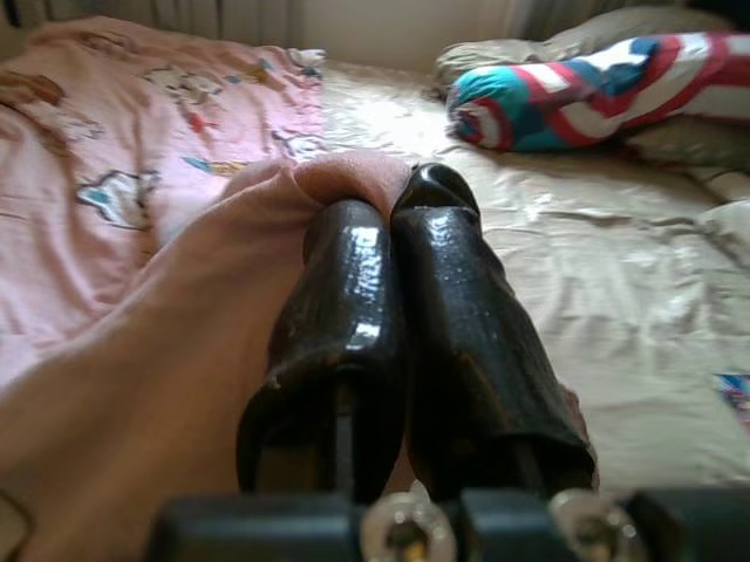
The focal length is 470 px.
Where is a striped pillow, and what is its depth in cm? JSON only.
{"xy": [586, 88], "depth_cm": 110.5}
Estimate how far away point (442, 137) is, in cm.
115.7
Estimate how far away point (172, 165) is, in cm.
70.5
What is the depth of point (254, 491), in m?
0.079
